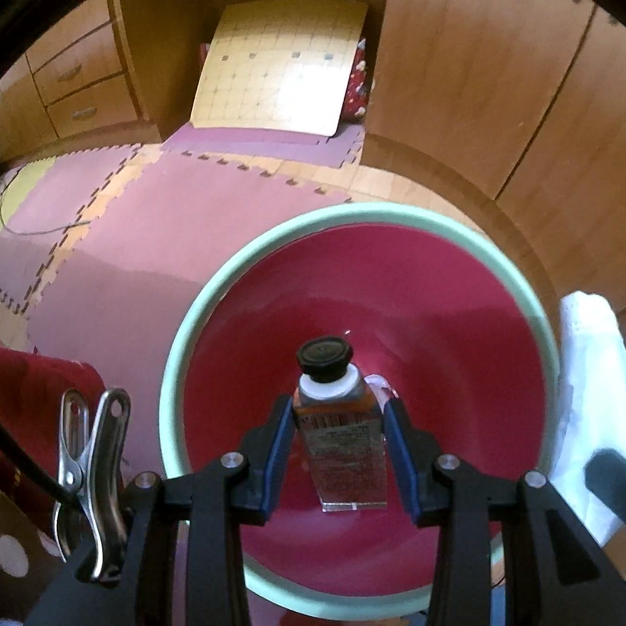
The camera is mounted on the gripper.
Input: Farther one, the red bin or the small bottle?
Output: red bin
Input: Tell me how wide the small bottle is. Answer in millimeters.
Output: 33
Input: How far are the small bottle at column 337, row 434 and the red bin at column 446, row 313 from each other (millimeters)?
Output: 153
